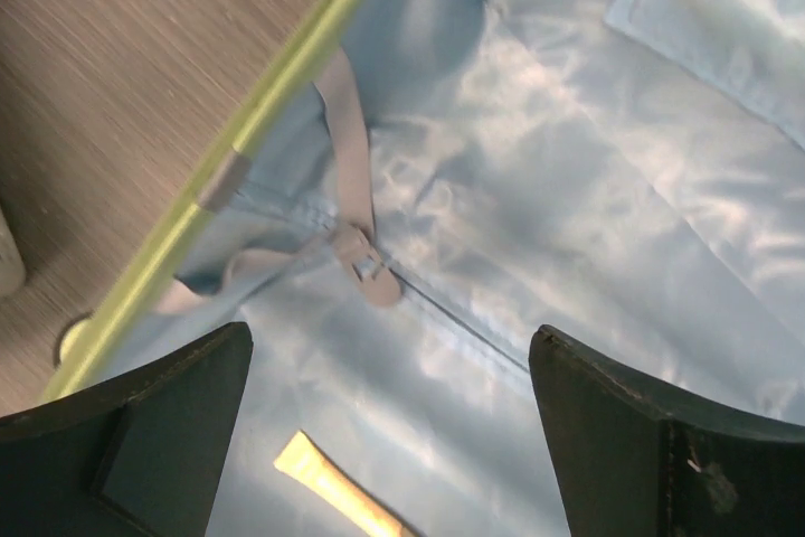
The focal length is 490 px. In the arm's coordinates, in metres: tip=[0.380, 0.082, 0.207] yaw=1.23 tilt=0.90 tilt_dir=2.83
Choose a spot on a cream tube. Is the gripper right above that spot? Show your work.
Cream tube: pixel (301, 461)
Where the gripper would land: (401, 308)
Gap right in the image ≈ -0.071 m
Gap up in the image ≈ -0.107 m
Image right, in the arm's axes = (cos(yaw), sin(yaw)) = (cos(1.23), sin(1.23)) = (0.334, 0.942)
Image up, in the arm's axes = (-sin(yaw), cos(yaw)) = (-0.942, 0.334)
Move = gap right * image right + gap up * image up = -0.071 * (0.334, 0.942) + (-0.107) * (-0.942, 0.334) = (0.077, -0.103) m
Target = tip + move = (0.380, 0.082) + (0.077, -0.103) = (0.457, -0.021) m
Distance to move = sqrt(0.077^2 + (-0.103)^2) = 0.129 m
Lined up (within 0.02 m)? 0.129 >= 0.02, so no
